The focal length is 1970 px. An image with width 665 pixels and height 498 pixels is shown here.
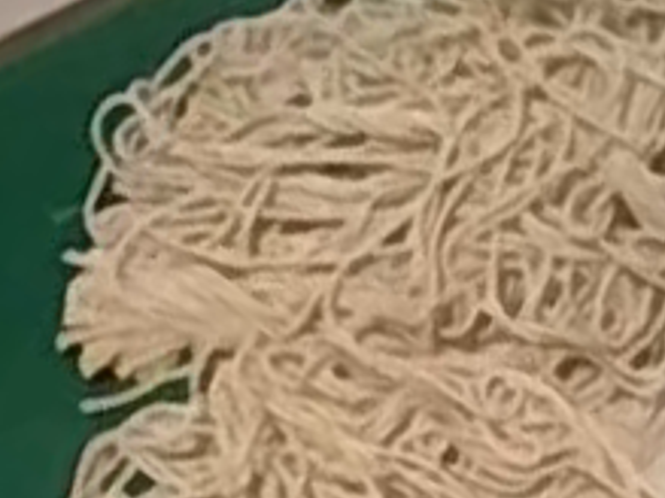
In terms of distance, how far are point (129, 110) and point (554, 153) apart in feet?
0.375

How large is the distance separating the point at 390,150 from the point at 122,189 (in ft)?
0.237

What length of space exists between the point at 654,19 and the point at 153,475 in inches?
7.50

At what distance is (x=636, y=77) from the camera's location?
0.509m

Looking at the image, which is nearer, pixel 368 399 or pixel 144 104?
pixel 368 399

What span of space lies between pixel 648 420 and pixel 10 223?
17.2cm

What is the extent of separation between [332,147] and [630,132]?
7.4 centimetres

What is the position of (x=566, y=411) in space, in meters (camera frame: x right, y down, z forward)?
(0.056, 0.039, 0.484)

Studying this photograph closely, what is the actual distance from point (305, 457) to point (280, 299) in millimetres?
46

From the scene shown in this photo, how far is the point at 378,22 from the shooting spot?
0.537m

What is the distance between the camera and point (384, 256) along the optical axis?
48.4 cm

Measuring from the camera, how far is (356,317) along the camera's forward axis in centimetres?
48.4

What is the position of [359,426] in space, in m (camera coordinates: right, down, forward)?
(0.006, 0.042, 0.471)

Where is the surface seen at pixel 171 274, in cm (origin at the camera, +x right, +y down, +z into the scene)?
(-4.1, 0.7, 49.7)

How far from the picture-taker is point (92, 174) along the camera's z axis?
1.728 feet

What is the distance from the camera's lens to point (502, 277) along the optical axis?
0.483m

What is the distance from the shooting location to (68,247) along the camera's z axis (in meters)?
0.519

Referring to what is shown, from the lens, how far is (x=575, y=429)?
19.01 inches

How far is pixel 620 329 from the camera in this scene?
1.598ft
